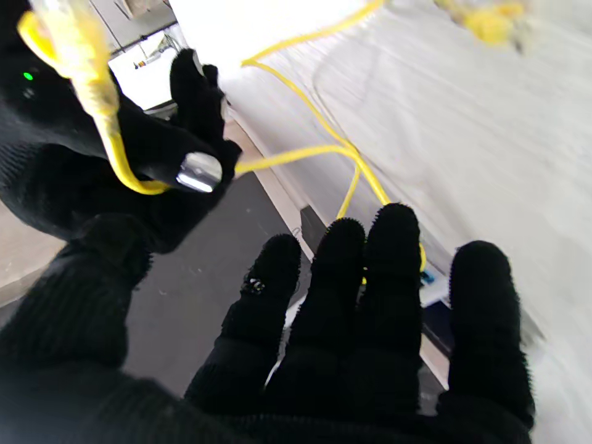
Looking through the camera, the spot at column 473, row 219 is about 24 cm away.
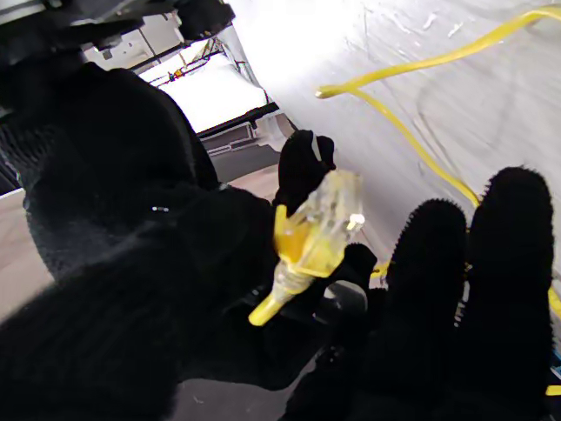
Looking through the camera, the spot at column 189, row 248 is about 8 cm away.
